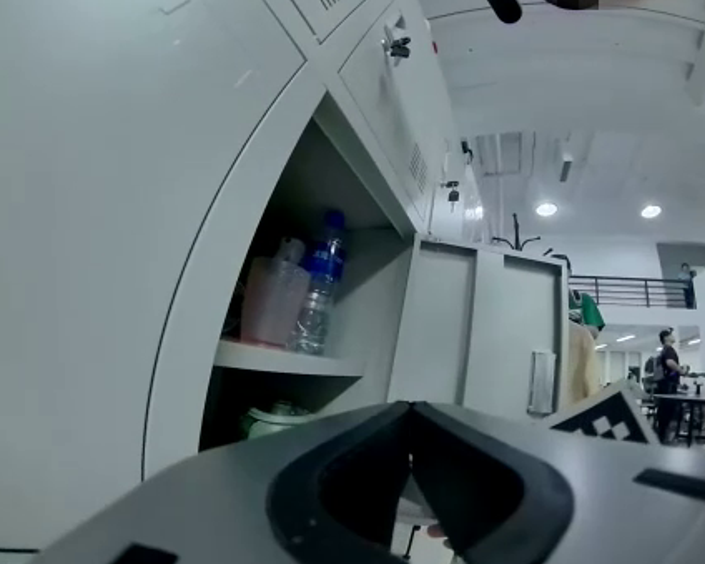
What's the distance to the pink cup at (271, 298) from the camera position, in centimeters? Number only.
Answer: 29.3
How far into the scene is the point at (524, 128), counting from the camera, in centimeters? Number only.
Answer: 115.3
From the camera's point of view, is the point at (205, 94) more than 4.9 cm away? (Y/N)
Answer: Y
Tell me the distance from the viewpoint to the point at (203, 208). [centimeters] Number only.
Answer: 11.9
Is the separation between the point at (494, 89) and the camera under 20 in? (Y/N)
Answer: N
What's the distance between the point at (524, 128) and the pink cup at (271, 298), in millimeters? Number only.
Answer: 1697
